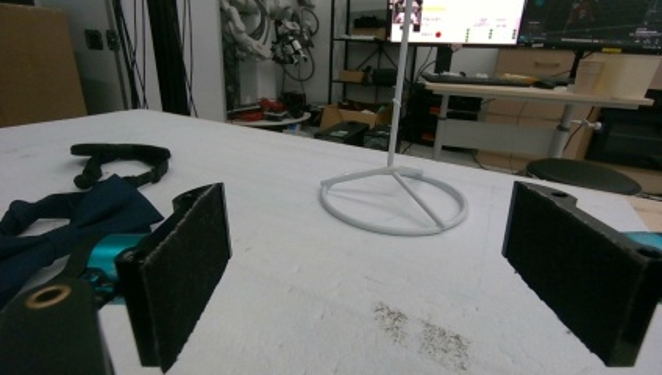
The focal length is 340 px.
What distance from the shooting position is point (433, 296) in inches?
7.84

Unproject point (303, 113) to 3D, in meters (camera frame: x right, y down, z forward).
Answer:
(-0.272, -0.713, 3.303)

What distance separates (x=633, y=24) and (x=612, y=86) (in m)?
0.398

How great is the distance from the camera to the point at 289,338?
167 millimetres

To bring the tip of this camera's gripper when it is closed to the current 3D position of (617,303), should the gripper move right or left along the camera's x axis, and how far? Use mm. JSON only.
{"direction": "right", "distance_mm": 45}

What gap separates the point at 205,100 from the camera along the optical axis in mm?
2462

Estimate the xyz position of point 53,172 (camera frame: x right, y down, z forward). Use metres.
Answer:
(-0.289, -0.015, 0.350)

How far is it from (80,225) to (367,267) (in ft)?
0.600

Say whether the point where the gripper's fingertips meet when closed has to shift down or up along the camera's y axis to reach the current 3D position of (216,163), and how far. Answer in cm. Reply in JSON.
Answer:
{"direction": "up", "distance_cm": 3.4}

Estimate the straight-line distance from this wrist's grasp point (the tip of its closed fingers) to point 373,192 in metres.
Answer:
0.225

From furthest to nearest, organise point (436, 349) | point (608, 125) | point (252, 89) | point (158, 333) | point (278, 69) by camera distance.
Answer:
point (278, 69) > point (252, 89) > point (608, 125) > point (436, 349) > point (158, 333)

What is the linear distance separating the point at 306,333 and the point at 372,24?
10.605 feet

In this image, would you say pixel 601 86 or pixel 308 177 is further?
pixel 601 86

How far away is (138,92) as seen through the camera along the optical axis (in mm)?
1275

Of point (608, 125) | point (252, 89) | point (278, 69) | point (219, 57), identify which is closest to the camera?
point (608, 125)

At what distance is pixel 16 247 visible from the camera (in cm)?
18.5

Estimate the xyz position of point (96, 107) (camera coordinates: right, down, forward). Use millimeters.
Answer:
(-1485, -502, 2121)

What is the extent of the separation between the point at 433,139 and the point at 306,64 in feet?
4.995

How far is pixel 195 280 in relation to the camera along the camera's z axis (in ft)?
0.262

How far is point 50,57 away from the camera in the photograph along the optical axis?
1.588 metres

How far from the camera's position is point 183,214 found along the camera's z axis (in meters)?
0.077

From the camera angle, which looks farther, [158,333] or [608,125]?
[608,125]

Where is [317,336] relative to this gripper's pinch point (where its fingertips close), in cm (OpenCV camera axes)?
(-1.6, 6.8, 5.6)

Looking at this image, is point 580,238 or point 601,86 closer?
point 580,238

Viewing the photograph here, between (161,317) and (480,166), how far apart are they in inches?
103.25

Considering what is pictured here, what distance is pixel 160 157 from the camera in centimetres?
38.7

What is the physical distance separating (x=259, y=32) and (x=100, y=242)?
317.1cm
